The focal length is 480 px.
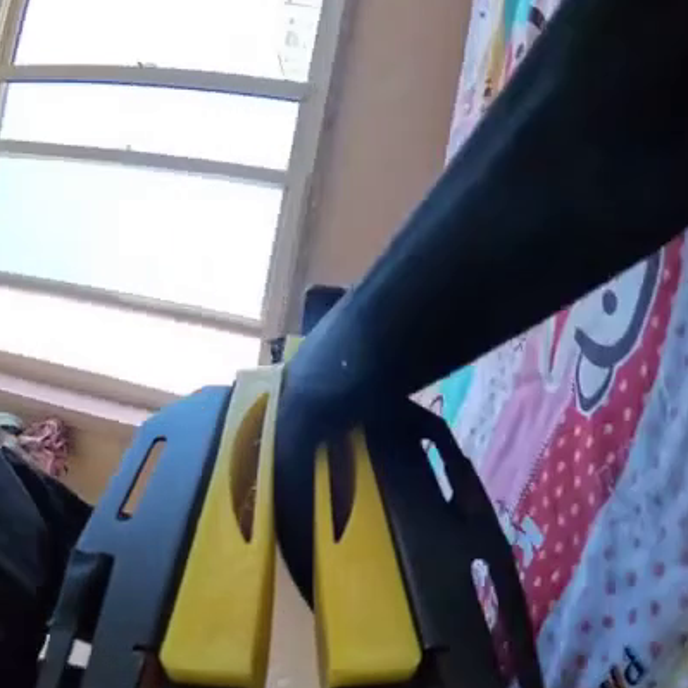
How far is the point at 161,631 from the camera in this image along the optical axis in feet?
0.187

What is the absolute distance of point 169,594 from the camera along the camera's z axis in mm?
62

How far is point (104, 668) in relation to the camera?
0.164ft

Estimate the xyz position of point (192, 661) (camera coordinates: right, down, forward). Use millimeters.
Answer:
(-20, 43, 54)

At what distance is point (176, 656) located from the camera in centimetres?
5.4

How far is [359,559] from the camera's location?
0.072 meters

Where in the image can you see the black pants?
(630, 107)

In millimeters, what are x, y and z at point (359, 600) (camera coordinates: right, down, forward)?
(3, 38, 65)

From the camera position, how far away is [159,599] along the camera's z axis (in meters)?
0.061

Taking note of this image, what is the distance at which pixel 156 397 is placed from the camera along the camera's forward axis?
5.386ft

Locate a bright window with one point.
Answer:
[149,143]

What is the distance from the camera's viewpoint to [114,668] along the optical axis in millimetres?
50
